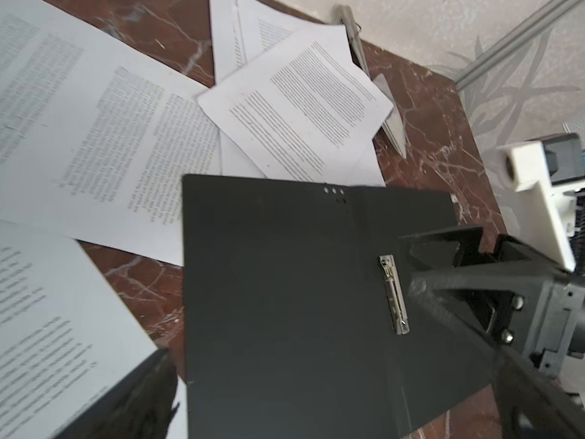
Compared with the spot now at the image centre, does the metal clip at pixel (387, 261) slip out of the picture earlier or later when the camera turns right?
later
Which side of the gripper, right or left, faces toward the metal clip at pixel (387, 261) in the camera image?
right
